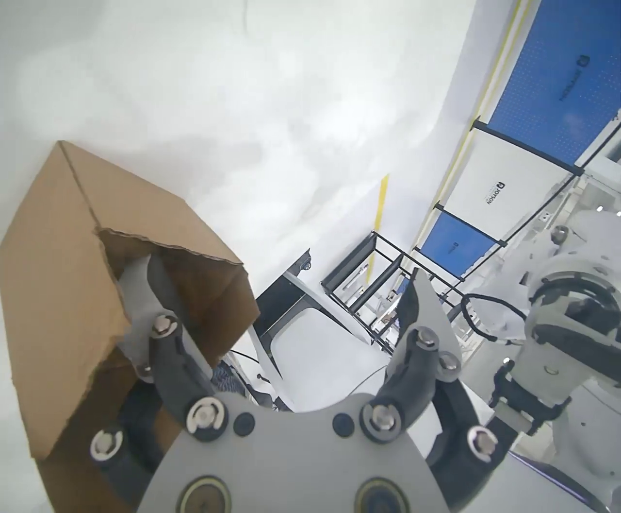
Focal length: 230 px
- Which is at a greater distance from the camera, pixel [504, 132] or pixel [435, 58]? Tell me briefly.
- Pixel [504, 132] sits farther back.
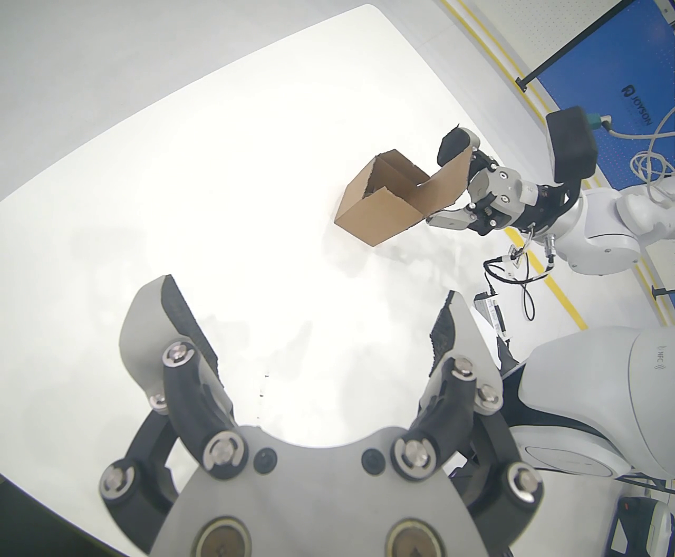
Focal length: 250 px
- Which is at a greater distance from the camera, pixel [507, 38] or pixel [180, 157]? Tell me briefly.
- Pixel [507, 38] sits farther back.
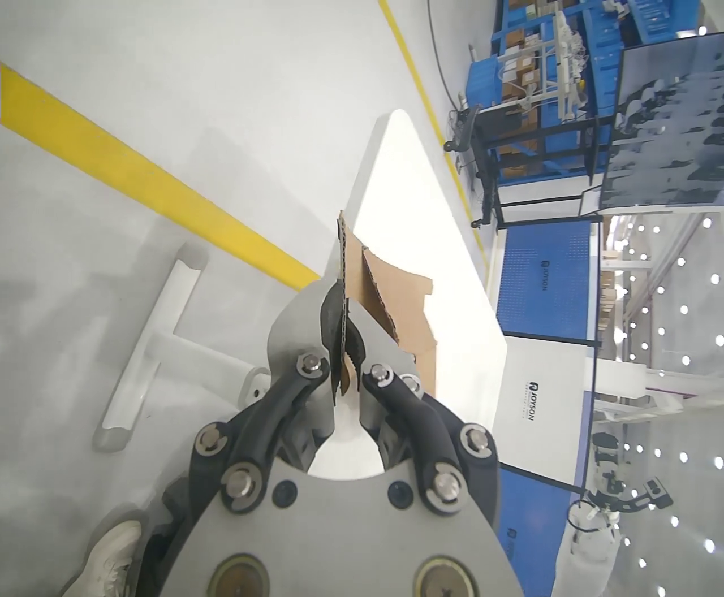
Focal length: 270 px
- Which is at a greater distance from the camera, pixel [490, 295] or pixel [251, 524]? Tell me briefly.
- Pixel [490, 295] sits farther back.
